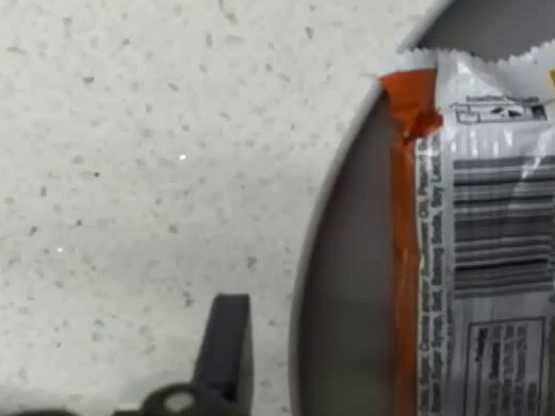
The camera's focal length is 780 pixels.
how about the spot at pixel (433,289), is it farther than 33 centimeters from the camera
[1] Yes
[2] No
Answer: [2]
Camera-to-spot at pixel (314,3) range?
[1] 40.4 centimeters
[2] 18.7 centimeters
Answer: [2]
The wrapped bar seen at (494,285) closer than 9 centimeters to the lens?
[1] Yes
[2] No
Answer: [2]
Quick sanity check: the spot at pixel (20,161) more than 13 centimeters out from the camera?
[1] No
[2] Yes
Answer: [2]
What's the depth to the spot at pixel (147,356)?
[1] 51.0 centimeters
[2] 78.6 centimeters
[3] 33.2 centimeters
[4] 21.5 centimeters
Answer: [4]
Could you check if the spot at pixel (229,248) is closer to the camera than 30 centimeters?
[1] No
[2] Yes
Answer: [2]
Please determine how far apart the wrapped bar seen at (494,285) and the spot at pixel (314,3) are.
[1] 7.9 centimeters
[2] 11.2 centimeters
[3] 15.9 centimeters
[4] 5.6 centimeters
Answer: [1]
